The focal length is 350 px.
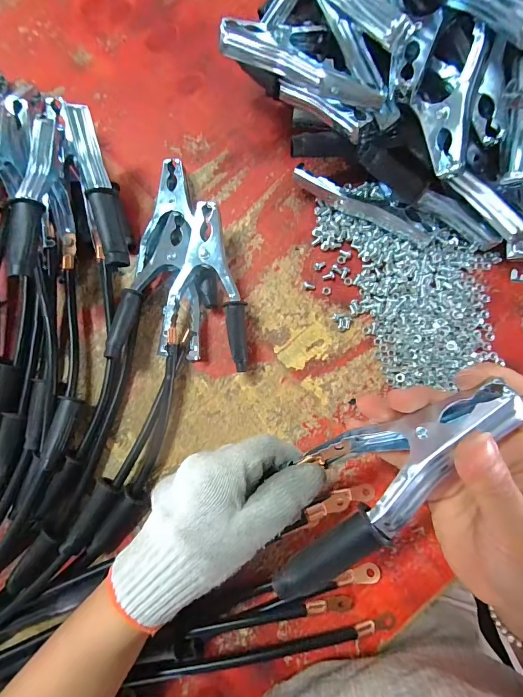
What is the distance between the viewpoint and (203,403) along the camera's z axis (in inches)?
12.79

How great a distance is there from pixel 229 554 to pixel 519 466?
0.162 m

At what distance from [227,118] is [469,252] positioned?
0.279 metres

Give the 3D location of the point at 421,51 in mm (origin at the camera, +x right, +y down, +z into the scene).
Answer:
(116, -217, 258)

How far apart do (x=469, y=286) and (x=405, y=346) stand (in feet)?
0.282

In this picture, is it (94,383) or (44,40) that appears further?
(44,40)

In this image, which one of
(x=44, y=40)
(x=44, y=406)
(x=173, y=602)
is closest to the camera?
(x=173, y=602)

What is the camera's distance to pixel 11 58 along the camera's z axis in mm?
398

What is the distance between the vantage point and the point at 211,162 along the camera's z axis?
0.362m

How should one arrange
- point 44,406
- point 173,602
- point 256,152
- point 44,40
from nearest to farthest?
point 173,602 → point 44,406 → point 256,152 → point 44,40

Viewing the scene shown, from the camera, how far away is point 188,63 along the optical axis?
1.264 ft

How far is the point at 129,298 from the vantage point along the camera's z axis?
307mm

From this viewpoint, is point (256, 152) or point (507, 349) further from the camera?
point (256, 152)

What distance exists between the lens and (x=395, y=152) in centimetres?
33.1

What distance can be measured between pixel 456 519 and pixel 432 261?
22.1cm

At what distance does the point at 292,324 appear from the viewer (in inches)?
13.11

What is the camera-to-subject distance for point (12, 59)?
397 mm

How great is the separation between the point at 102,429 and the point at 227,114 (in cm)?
34.0

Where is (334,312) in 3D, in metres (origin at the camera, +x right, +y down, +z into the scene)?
(0.069, -0.034, 0.333)

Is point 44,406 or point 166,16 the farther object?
point 166,16

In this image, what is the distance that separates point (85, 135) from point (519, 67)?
34.0 cm

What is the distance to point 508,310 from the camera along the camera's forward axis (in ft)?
1.066

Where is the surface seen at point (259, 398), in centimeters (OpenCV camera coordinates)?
(-0.1, 4.6, 32.4)
